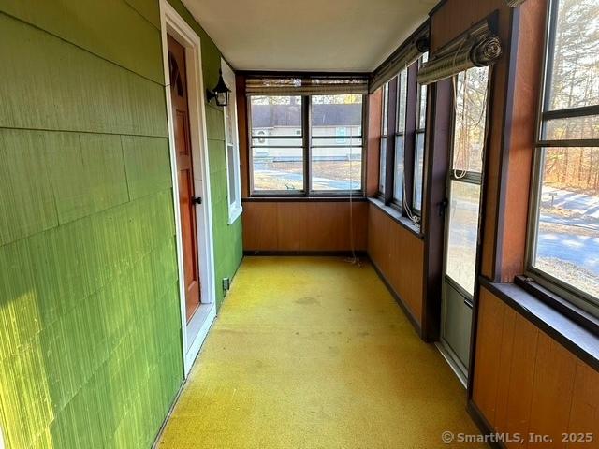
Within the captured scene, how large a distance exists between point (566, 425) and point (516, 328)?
399 millimetres

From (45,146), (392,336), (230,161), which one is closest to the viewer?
(45,146)

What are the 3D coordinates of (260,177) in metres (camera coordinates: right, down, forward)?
(-0.51, -0.62, 5.16)

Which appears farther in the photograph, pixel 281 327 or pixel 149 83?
pixel 281 327

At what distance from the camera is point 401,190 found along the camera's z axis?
397cm

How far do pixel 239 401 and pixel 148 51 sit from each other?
1.93 m

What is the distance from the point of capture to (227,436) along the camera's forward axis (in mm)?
1977

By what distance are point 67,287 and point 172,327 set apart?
41.5 inches

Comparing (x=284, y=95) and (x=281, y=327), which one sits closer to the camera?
(x=281, y=327)

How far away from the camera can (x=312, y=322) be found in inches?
128

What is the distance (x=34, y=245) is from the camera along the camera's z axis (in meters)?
1.08

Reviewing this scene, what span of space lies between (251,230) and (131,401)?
3.55 meters

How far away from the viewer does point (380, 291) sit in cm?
396

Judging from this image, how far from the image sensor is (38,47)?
3.66 feet

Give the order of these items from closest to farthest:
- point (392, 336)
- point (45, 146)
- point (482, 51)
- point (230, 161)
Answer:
1. point (45, 146)
2. point (482, 51)
3. point (392, 336)
4. point (230, 161)

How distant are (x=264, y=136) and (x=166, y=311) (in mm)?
3313

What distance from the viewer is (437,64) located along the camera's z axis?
2330 millimetres

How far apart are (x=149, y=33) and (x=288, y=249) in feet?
11.8

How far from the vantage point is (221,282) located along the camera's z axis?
11.8 feet

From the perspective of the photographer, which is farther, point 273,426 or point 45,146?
point 273,426

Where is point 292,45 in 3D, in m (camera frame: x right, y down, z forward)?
(-0.06, -1.62, 3.53)

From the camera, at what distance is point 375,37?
3.27 meters

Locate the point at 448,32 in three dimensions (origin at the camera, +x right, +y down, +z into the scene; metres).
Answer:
(0.91, -1.17, 2.38)
